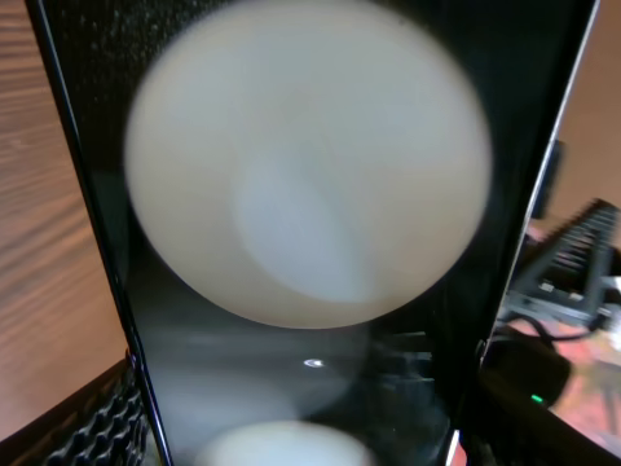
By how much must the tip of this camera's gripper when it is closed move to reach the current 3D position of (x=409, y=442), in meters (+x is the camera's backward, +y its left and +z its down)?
(0.000, -0.023, 0.014)

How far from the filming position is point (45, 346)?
0.679ft

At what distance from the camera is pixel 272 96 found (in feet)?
0.201

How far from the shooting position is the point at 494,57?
5.9 centimetres

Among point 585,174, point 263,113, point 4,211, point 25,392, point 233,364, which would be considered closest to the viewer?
point 263,113

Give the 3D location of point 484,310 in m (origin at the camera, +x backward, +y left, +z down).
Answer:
(-0.079, -0.033, 0.015)

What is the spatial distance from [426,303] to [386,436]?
0.124 feet

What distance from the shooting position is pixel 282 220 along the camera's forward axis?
0.070 meters

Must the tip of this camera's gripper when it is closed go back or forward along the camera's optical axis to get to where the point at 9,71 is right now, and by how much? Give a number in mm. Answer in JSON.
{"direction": "forward", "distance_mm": 28}

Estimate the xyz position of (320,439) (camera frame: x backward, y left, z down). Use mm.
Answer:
(-96, -2, 48)

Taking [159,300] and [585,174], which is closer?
[159,300]

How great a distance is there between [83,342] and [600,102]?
840 millimetres

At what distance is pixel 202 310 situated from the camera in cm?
7.7

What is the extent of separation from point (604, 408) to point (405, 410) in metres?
1.173

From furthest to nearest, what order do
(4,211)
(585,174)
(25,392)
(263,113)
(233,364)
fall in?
(585,174)
(25,392)
(4,211)
(233,364)
(263,113)

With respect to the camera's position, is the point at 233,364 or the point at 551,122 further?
the point at 233,364

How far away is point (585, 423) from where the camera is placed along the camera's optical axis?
3.360ft

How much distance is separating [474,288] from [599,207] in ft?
0.761

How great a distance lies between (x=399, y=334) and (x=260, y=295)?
0.028m

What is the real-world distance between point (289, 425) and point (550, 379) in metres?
0.339

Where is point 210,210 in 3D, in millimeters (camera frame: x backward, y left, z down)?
(-68, 16, -4)

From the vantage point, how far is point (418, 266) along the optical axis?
0.074 metres

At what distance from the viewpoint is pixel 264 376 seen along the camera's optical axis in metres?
0.086

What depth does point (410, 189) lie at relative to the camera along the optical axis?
0.068m

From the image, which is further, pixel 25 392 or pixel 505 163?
pixel 25 392

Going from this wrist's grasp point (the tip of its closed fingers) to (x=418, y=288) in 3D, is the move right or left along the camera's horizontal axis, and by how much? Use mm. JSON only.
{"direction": "right", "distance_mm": 20}

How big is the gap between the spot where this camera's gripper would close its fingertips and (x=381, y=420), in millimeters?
18
